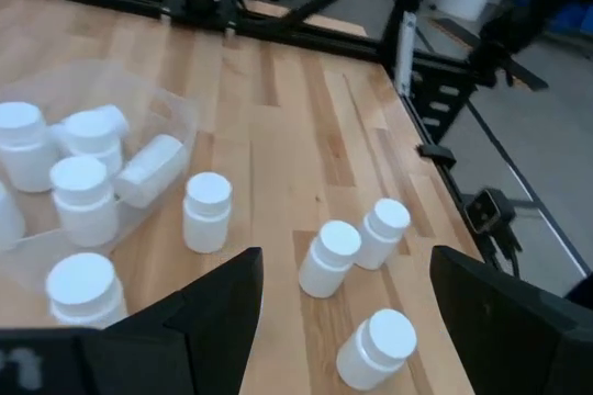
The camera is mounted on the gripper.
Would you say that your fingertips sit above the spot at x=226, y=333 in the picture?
yes

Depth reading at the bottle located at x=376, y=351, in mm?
241 mm

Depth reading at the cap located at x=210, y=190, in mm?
291 mm

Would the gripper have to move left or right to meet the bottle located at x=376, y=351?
right

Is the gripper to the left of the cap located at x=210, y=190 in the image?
no

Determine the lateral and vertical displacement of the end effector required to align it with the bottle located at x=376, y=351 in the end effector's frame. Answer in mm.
right: 28 mm; down: 123 mm

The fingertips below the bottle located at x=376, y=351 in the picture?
no

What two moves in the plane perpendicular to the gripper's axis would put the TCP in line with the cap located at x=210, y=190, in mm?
left: 100 mm; down: 36 mm

